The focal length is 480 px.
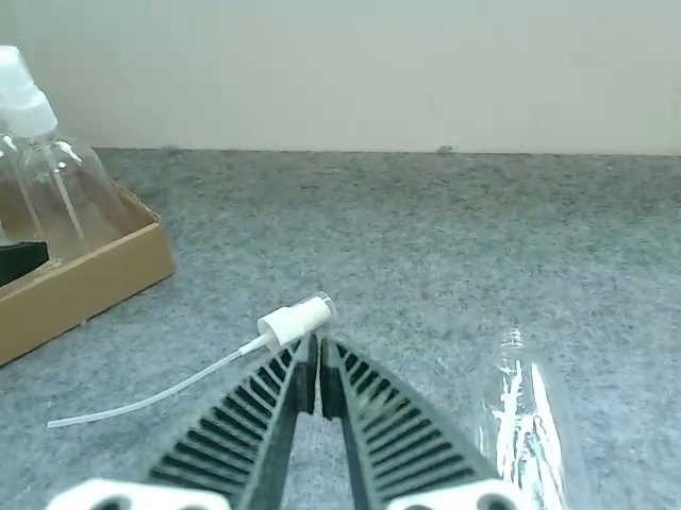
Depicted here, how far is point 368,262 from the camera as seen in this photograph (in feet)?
1.05

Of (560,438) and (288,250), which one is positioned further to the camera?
(288,250)

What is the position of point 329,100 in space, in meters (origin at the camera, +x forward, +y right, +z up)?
(0.427, -0.021, 0.139)

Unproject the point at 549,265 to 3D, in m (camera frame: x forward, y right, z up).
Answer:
(0.309, 0.127, -0.006)

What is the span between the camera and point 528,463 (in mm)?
208

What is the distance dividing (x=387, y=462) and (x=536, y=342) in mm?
199

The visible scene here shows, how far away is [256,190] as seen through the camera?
0.41 metres

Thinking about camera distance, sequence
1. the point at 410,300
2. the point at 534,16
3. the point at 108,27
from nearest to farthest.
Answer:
the point at 410,300 < the point at 534,16 < the point at 108,27

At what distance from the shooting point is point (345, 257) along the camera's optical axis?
327 mm

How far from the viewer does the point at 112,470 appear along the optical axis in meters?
0.22

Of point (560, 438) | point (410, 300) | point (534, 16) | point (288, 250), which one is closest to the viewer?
point (560, 438)

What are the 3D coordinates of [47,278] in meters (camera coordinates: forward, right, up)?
(0.261, -0.166, -0.013)

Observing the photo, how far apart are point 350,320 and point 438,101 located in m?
0.23

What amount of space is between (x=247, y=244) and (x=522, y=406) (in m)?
0.21

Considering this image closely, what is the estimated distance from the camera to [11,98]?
239 millimetres

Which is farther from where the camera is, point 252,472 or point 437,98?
point 437,98

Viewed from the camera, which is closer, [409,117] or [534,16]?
[534,16]

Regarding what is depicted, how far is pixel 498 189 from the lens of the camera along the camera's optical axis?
38.4 centimetres

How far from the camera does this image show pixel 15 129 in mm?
252

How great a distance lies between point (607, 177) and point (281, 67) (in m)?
0.29

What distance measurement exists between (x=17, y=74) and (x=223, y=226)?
0.528 ft

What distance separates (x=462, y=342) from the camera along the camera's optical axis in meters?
0.26

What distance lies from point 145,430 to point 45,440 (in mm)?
48
